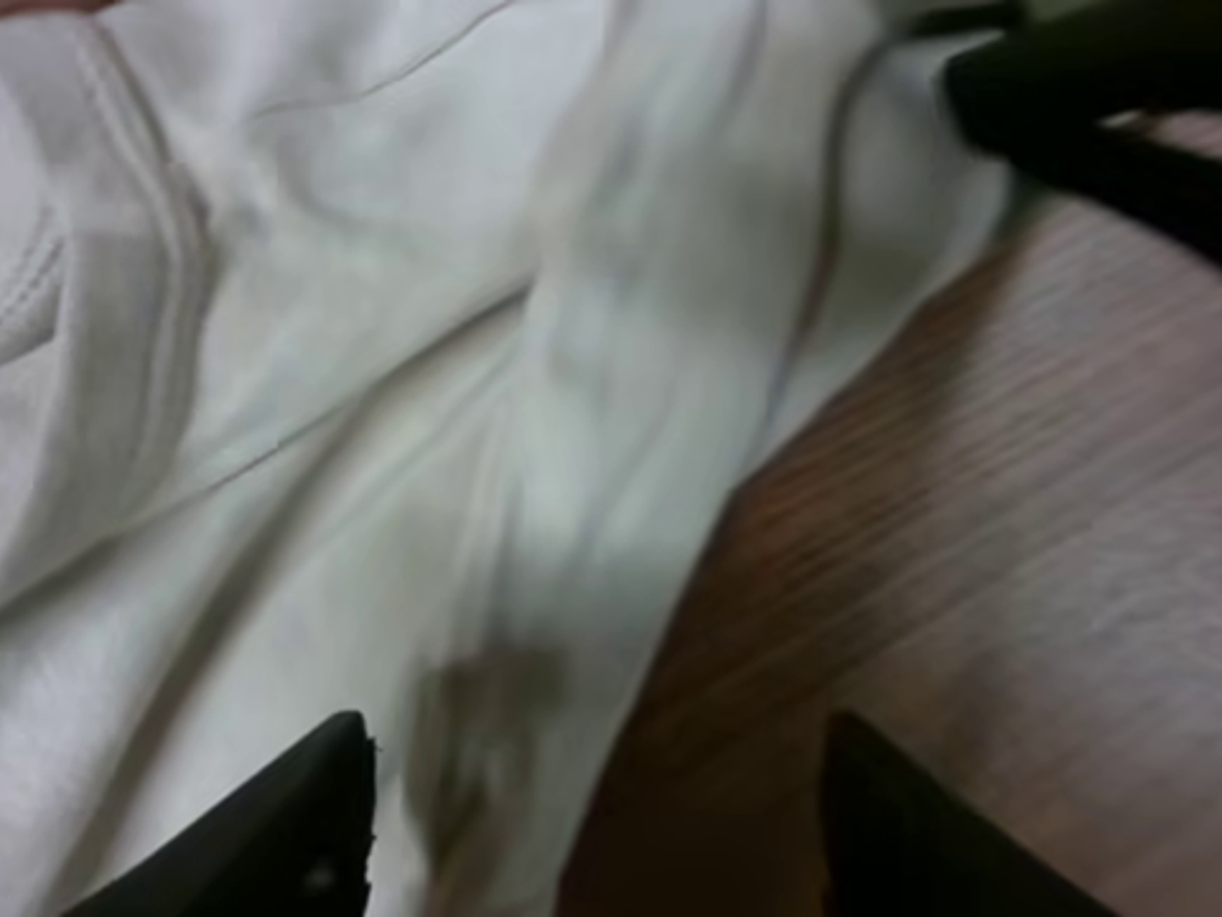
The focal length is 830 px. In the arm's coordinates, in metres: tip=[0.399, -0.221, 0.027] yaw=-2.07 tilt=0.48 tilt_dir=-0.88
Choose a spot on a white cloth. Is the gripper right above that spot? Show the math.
White cloth: at (329, 419)
Spot straight below the gripper: (566, 692)
Error right in the picture: about -0.033 m
Error up in the picture: about 0.039 m
Picture right, in the arm's axes = (cos(yaw), sin(yaw)) = (cos(-2.07), sin(-2.07)) = (-0.479, -0.878)
Picture up, in the arm's axes = (-sin(yaw), cos(yaw)) = (0.878, -0.479)
Move = error right * picture right + error up * picture up = -0.033 * (-0.479, -0.878) + 0.039 * (0.878, -0.479) = (0.050, 0.010) m
Goal = tip + move = (0.399, -0.221) + (0.050, 0.010) = (0.449, -0.211) m
Length of the move = sqrt(0.050^2 + 0.010^2) = 0.051 m
Lined up (within 0.02 m)? 0.051 >= 0.02, so no
